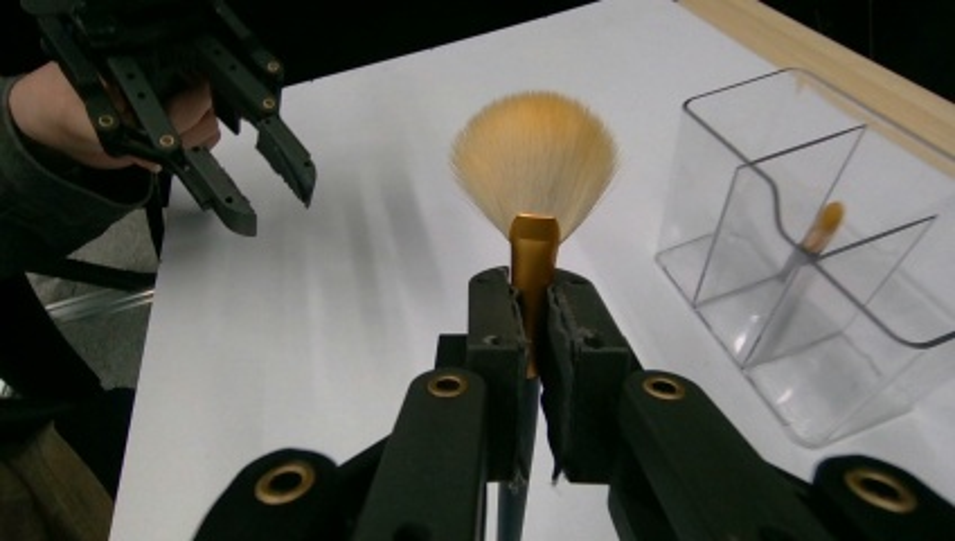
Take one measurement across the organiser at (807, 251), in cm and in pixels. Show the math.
Physical size ≈ 16.2 cm
Opposite edges: (805, 73), (805, 442)
Size in pixels = 442 - 73 = 369 px
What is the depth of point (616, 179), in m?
0.342
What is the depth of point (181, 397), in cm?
27.8
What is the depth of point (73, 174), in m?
0.301
